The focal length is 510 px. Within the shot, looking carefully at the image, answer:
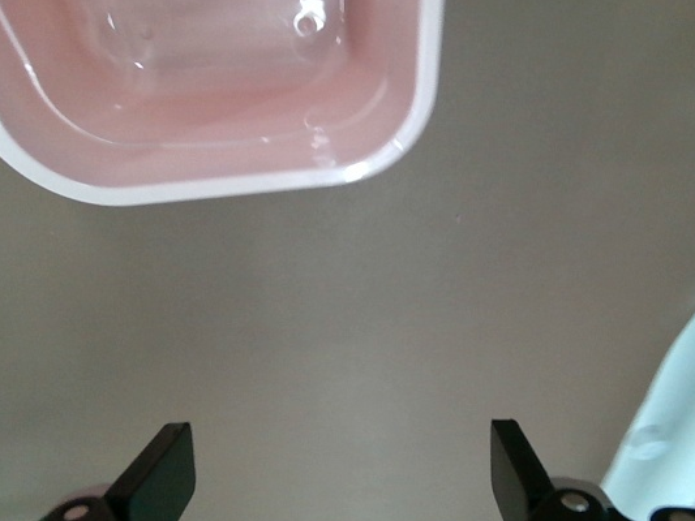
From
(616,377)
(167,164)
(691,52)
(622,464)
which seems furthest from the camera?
(622,464)

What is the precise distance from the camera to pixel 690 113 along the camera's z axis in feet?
1.543

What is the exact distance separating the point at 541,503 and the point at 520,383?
0.627m

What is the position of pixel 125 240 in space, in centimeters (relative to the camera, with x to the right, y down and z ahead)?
(-19.8, -1.8, 46.1)

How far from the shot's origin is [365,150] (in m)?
0.298

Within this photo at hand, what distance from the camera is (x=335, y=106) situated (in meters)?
0.355

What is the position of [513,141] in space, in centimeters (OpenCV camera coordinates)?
(15.5, -11.2, 46.1)

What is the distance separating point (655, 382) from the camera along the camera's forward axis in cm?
74.4

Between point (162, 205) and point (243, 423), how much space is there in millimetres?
322

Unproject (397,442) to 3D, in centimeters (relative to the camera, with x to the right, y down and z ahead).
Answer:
(7.1, 26.0, 72.5)

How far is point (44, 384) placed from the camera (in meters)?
0.551

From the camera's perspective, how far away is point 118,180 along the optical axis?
27.9cm

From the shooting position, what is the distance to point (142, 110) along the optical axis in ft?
1.182

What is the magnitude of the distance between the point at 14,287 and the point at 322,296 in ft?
0.930

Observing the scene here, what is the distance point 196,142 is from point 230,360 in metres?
0.319

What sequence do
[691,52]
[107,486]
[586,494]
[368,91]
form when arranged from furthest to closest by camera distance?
[107,486], [691,52], [368,91], [586,494]

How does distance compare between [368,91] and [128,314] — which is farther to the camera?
[128,314]

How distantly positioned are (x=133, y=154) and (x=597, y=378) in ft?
2.236

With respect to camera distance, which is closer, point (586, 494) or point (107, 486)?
point (586, 494)

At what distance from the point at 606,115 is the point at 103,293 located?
50.7 centimetres

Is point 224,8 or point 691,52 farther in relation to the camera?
point 691,52

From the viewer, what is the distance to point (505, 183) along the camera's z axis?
1.600ft

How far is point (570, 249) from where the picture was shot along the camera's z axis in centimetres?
55.4
